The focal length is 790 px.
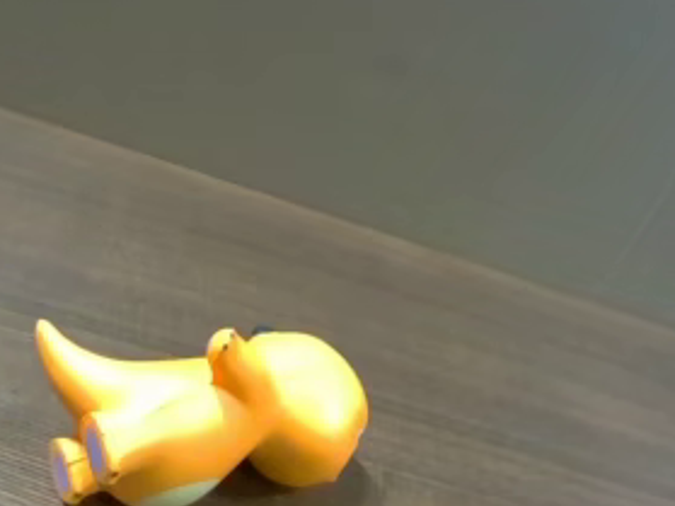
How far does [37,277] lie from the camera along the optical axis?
0.429 m

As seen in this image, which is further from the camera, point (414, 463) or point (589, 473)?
point (589, 473)

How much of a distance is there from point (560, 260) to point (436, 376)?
21.7 cm

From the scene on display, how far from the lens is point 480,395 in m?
0.488

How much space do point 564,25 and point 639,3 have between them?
0.048 metres

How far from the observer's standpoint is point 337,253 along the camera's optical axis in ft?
1.937

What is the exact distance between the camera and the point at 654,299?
0.673m

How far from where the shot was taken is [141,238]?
507mm

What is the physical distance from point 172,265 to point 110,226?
0.054 metres

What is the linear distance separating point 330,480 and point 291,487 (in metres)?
0.022

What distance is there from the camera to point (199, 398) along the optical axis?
0.293 metres

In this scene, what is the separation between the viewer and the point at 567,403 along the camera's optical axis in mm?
519

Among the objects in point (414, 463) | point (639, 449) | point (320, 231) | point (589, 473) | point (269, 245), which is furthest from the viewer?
point (320, 231)

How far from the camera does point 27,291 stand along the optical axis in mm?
413

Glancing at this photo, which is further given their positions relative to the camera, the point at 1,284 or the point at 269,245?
the point at 269,245

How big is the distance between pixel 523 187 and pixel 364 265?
0.141 metres

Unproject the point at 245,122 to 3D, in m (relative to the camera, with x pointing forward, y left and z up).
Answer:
(0.613, 0.073, 0.100)

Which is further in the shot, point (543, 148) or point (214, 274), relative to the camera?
point (543, 148)

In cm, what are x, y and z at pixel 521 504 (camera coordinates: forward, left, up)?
(41.0, -9.2, -12.9)

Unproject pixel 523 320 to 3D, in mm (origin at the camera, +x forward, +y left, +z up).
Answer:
(599, -133, -51)

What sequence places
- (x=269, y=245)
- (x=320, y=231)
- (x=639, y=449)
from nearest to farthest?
1. (x=639, y=449)
2. (x=269, y=245)
3. (x=320, y=231)

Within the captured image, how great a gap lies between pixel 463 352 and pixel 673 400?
15.9 cm

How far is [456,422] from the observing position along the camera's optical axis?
1.490 ft
